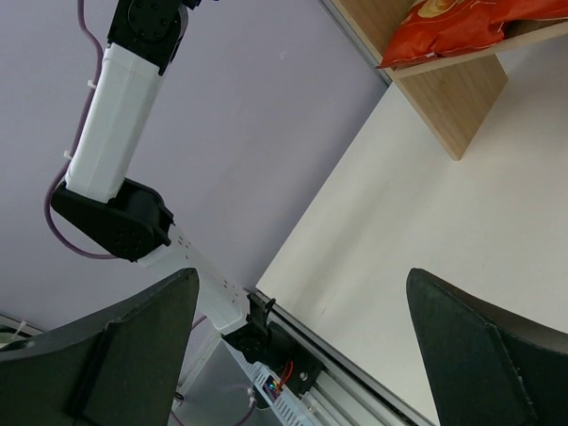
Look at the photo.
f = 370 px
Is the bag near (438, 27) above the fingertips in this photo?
yes
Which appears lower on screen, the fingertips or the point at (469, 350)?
the point at (469, 350)
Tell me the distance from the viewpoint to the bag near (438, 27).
around 18 in
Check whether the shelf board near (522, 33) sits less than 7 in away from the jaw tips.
no
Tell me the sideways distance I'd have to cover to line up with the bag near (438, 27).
right: 7 in
